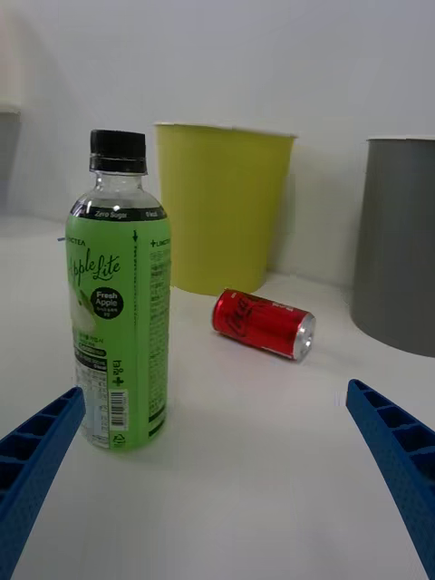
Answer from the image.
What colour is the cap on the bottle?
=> The bottle's cap is black.
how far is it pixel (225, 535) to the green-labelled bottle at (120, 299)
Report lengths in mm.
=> 149 mm
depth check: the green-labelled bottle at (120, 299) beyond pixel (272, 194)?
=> no
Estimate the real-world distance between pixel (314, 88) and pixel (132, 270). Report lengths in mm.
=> 483 mm
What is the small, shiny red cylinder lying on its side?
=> It is a drink can.
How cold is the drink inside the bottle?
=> Can't tell from the photo.
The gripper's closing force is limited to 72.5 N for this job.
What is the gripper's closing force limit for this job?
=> The closing force limit is 72.5 N.
